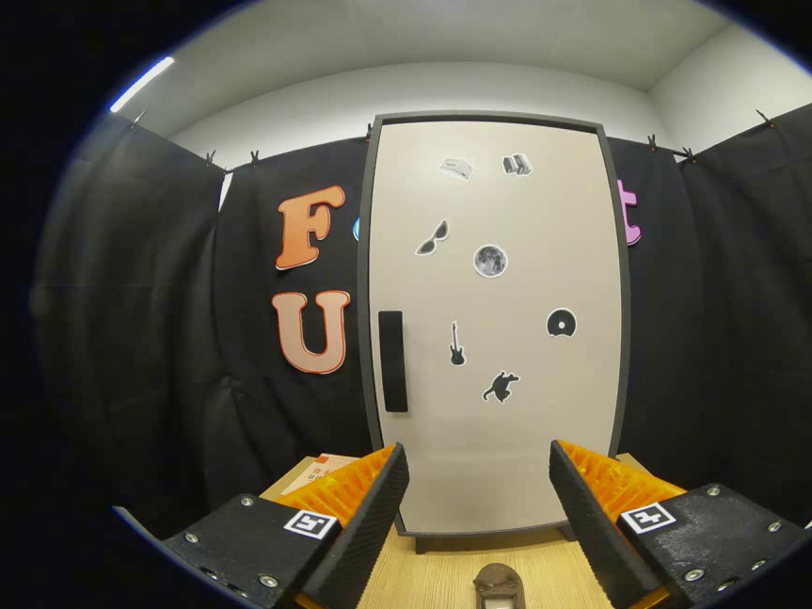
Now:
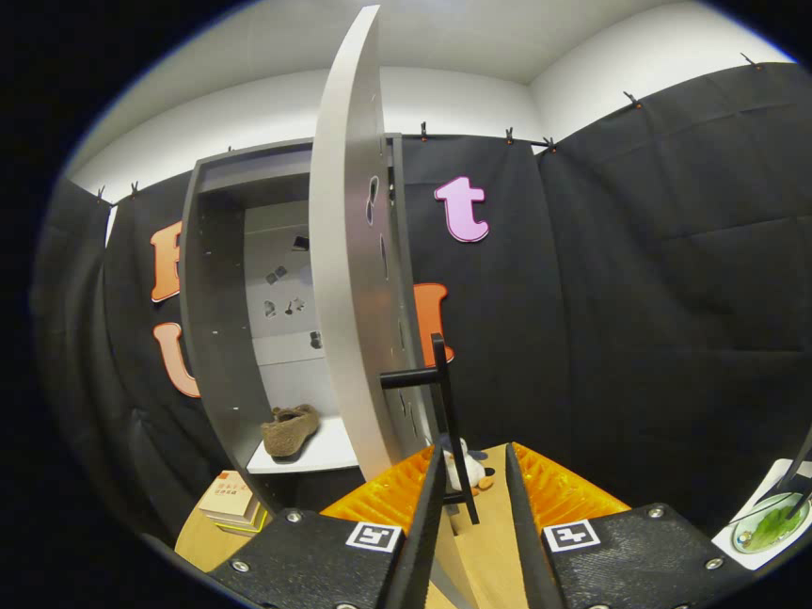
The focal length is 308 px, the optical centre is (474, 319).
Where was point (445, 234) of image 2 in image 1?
hidden
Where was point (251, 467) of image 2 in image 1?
hidden
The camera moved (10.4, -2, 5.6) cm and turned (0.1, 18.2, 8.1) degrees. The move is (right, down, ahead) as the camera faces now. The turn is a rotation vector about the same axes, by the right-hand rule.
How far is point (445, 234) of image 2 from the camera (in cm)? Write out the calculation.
In image 1: hidden, so can't triangulate
Depth ≈ 103.1 cm
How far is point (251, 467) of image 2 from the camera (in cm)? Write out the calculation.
In image 1: hidden, so can't triangulate
Depth ≈ 35.0 cm
